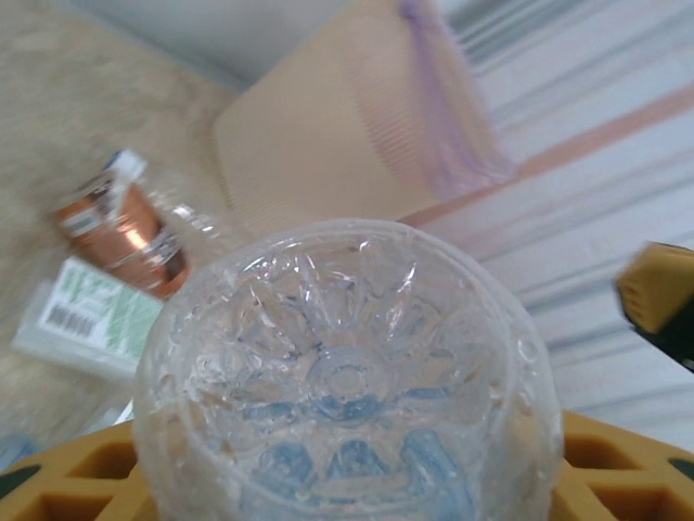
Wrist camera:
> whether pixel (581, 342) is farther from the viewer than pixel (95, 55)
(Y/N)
Y.
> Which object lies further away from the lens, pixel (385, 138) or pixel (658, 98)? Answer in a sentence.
The more distant is pixel (658, 98).
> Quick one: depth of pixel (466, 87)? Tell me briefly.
Looks like 37.5 cm.
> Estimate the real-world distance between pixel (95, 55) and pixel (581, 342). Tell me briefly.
About 78.1 cm apart.
